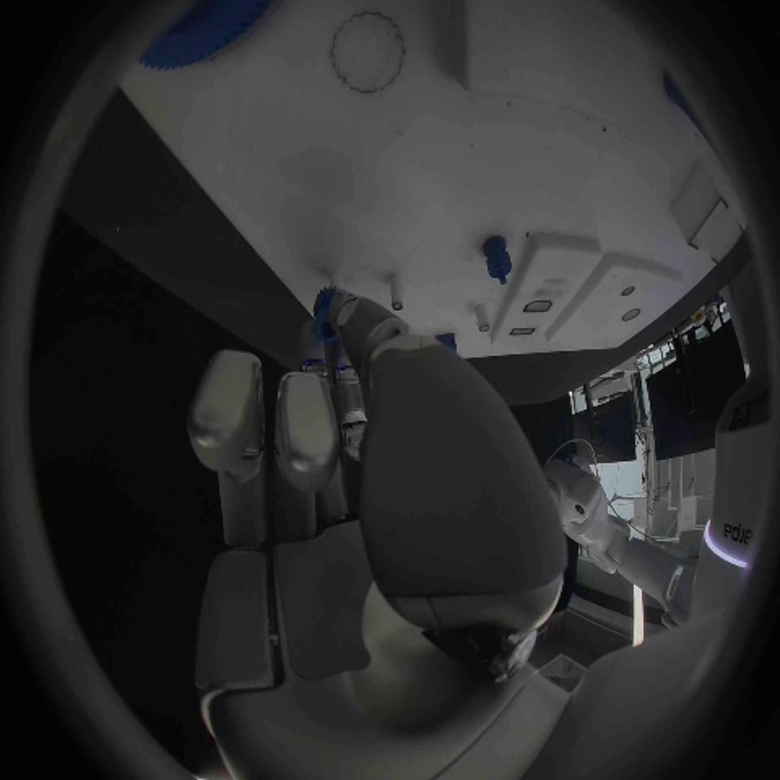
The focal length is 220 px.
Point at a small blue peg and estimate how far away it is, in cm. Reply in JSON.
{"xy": [494, 252], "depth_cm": 10.4}
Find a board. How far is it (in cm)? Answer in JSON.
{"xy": [455, 181], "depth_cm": 7.8}
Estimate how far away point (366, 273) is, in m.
0.135
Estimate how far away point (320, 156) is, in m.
0.068
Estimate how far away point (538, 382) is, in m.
0.377
